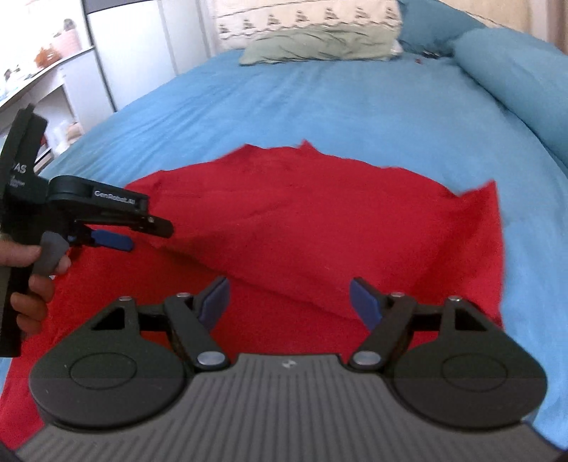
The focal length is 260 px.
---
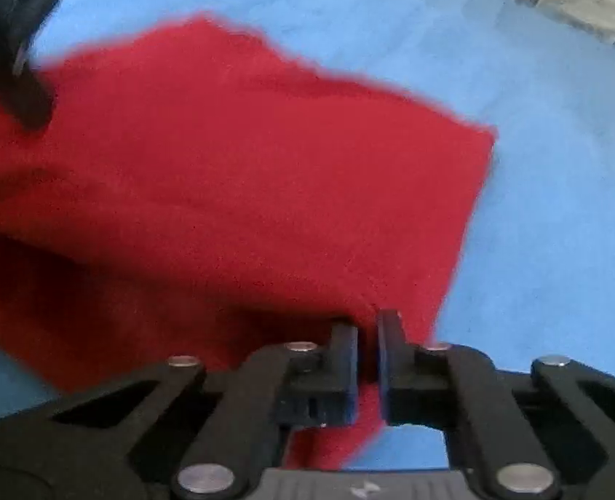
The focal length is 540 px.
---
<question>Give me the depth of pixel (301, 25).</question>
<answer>0.440 metres.</answer>
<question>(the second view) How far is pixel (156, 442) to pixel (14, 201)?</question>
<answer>0.130 metres.</answer>
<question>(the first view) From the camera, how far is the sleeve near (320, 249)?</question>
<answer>0.226 metres.</answer>
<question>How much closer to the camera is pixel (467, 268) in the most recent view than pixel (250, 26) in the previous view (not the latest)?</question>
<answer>0.855 metres.</answer>
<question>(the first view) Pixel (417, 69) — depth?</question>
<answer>0.726 metres.</answer>
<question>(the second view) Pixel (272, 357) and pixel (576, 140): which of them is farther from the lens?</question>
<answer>Pixel (576, 140).</answer>
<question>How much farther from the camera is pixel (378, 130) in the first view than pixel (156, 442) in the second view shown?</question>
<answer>0.320 metres.</answer>
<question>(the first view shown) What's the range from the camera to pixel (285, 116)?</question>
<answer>0.479 metres.</answer>
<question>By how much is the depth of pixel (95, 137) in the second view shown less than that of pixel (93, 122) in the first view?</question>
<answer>0.549 metres.</answer>
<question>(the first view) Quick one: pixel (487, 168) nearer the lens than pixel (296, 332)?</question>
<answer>No.</answer>
